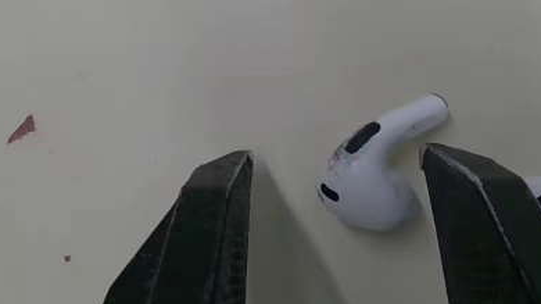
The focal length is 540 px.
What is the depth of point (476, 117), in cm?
11.4
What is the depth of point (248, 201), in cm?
9.4
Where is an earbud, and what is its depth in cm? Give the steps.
Position in the image: (371, 196)
Edges: (359, 226), (397, 109)
Apparent span = sqrt((397 - 359)^2 + (226 - 109)^2) = 123 px
Real span: about 2.5 cm
Distance from the camera = focal length * real span / apparent span = 540 * 2.5 / 123 = 11.0 cm
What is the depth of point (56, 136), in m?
0.115
